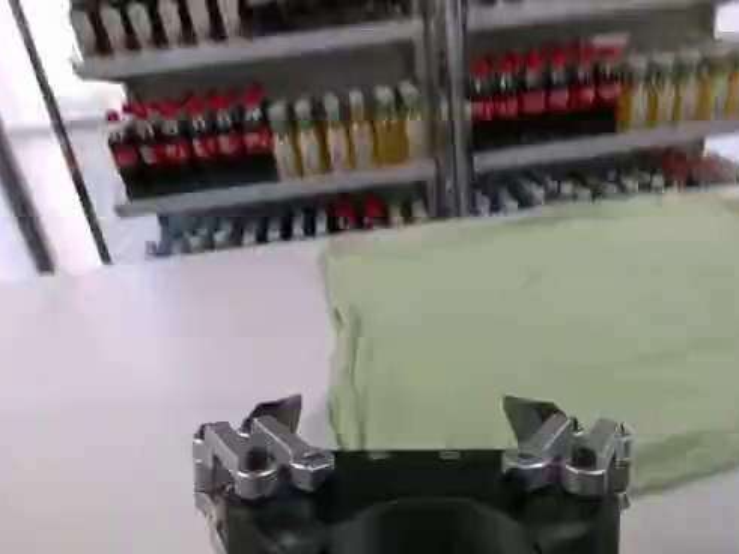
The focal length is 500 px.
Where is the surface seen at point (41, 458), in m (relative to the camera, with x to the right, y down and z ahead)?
(-0.236, 0.130, 0.355)

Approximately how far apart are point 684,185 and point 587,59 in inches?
18.75

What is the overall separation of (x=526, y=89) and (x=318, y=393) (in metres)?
1.212

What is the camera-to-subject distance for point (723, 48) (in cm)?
134.1

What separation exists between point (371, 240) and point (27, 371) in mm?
409

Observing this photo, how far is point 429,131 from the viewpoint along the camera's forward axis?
1.345m

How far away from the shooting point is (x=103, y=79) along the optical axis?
132.8 centimetres

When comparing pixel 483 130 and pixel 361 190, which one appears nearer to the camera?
pixel 483 130

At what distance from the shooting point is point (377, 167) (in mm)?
1374

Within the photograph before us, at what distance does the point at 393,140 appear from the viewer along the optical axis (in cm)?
135.9

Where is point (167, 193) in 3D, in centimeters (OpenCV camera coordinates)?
(-54.4, -22.5, 134.7)

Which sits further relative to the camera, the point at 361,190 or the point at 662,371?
the point at 361,190

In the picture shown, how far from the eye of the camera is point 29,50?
1139 mm

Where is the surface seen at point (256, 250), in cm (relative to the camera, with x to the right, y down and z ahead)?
(-15.7, -3.7, 69.3)

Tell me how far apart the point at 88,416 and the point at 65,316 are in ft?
0.741

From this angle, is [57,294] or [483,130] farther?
[483,130]

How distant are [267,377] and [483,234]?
36.0 centimetres

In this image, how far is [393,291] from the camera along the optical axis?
529 millimetres

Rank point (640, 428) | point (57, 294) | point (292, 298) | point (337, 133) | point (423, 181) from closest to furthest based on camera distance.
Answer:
point (640, 428) → point (292, 298) → point (57, 294) → point (337, 133) → point (423, 181)

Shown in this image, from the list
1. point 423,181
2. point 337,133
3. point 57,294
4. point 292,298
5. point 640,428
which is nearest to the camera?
point 640,428

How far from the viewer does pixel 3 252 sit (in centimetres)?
202.4

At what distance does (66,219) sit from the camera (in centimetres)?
200.8

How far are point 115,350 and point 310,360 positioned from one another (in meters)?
0.207
